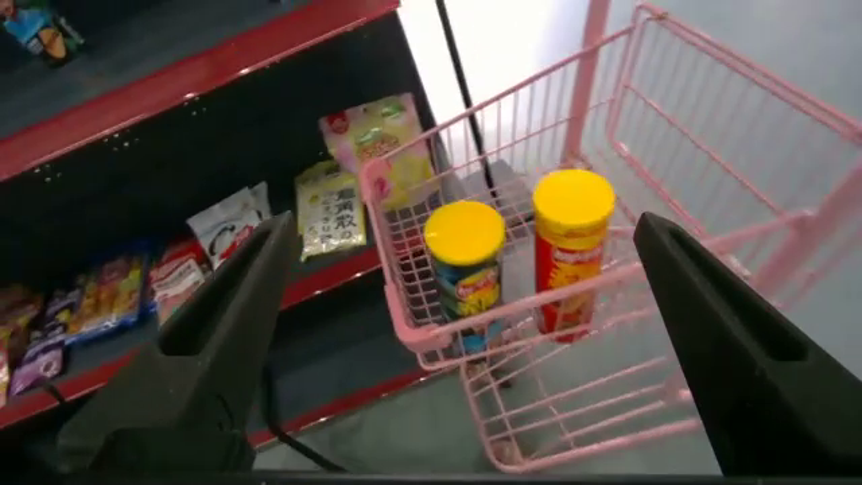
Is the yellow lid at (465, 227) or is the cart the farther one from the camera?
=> the cart
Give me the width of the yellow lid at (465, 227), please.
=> 6.7 cm
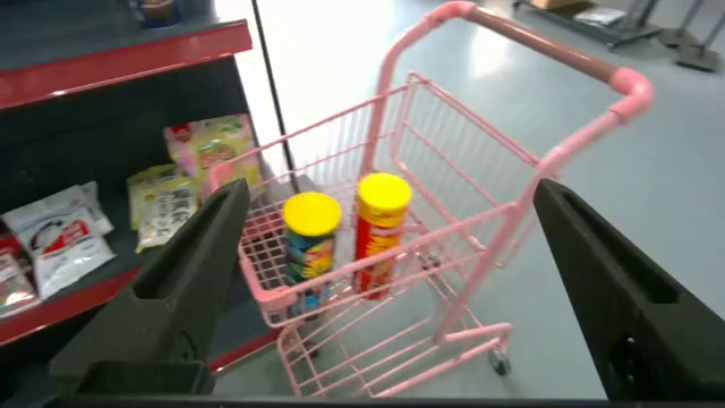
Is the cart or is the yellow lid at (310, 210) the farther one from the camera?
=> the cart
